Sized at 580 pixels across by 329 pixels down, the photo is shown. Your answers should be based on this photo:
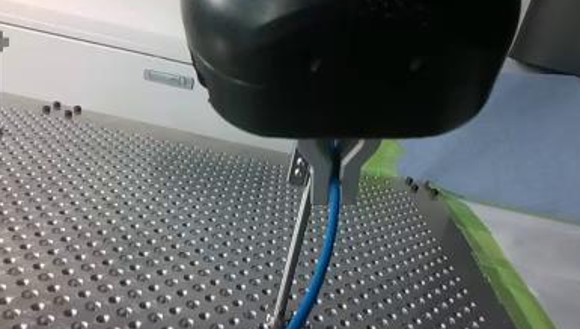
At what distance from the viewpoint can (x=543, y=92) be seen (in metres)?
1.056

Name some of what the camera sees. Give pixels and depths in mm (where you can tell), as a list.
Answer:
- blue cable (320, 264)
- slim post (294, 255): 299 mm

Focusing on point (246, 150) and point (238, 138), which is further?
point (238, 138)

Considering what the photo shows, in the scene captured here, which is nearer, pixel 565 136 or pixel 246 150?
pixel 246 150

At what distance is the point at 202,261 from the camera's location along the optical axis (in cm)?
36.7

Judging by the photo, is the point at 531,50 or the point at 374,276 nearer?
the point at 374,276

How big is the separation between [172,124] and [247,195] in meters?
0.694

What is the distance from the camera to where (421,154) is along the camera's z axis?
0.929 m

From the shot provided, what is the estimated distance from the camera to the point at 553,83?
1.078 metres

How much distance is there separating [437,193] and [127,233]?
1.473 ft

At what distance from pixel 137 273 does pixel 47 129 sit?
324 millimetres

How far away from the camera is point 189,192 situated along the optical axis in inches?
19.21

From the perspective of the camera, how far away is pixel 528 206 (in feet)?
2.690

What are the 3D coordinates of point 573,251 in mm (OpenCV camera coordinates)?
(364, 112, 582)

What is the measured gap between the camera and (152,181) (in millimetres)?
492

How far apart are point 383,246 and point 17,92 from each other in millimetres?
1035

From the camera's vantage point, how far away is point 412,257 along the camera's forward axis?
0.456 metres

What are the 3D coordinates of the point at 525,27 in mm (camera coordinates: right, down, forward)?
(628, -364, 1231)
